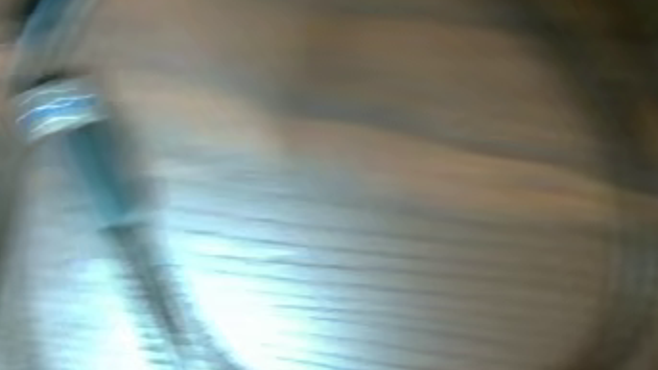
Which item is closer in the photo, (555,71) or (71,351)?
(555,71)

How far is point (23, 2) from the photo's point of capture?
0.154 metres

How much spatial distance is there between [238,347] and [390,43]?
0.303 ft

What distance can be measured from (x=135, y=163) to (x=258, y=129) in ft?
0.112

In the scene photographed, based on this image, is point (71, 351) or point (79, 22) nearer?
point (79, 22)

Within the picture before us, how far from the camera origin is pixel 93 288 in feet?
0.564

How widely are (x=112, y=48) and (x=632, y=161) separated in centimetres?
13.1

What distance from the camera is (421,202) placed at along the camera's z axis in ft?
0.528

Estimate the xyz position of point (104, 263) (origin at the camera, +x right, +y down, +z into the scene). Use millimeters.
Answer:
(-63, 22, 170)

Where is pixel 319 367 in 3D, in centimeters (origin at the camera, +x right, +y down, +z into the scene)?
(-0.3, 5.2, 17.4)

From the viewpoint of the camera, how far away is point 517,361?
170 millimetres

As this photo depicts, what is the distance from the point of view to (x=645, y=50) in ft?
0.491

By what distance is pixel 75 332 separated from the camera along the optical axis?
17.6 cm

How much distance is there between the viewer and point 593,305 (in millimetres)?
165

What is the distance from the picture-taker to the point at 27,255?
171 mm

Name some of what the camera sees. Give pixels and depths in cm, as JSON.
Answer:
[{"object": "plug", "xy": [54, 106], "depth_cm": 16.0}]

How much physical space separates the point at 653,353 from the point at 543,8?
0.096 meters

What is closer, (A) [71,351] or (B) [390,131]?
(B) [390,131]
